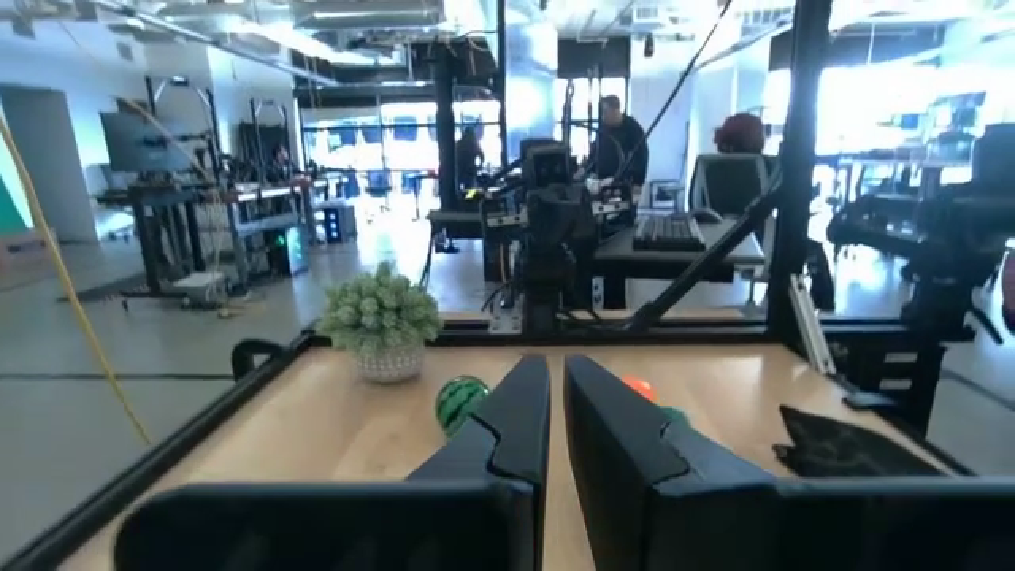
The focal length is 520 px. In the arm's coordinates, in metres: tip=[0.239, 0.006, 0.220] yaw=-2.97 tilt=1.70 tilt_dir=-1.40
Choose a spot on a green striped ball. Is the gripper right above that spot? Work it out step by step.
Green striped ball: at (463, 394)
Going straight down, the gripper lands: below the picture
Error right in the picture ≈ -0.063 m
Error up in the picture ≈ 0.374 m
Picture right, in the arm's axes = (cos(yaw), sin(yaw)) = (cos(-2.97), sin(-2.97)) = (-0.985, -0.171)
Picture up, in the arm's axes = (-sin(yaw), cos(yaw)) = (0.171, -0.985)
Move = error right · picture right + error up · picture up = -0.063 · (-0.985, -0.171) + 0.374 · (0.171, -0.985) = (0.126, -0.358) m
Goal = tip + move = (0.239, 0.006) + (0.126, -0.358) = (0.365, -0.352) m
Length of the move = √(0.126² + (-0.358)²) = 0.380 m
Lined up (within 0.02 m)? 0.380 ≥ 0.02, so no
